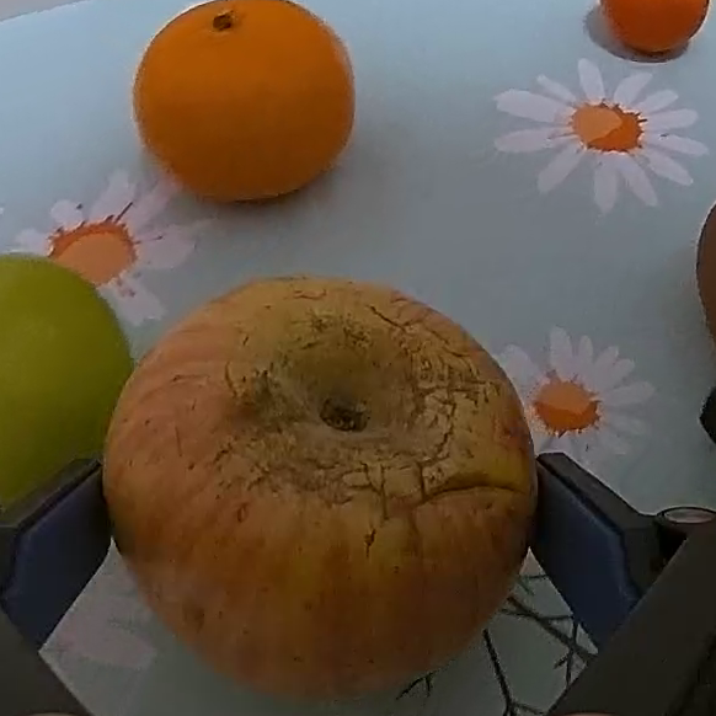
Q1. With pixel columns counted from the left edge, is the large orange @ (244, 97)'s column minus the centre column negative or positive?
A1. Negative.

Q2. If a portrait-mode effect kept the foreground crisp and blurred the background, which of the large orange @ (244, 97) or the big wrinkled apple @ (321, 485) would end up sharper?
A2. The big wrinkled apple.

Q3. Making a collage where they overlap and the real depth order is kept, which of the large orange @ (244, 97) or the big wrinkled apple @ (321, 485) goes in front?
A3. The big wrinkled apple.

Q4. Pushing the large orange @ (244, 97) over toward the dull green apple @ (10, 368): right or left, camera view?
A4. Left.

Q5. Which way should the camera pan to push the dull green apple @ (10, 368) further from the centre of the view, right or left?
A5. Right.

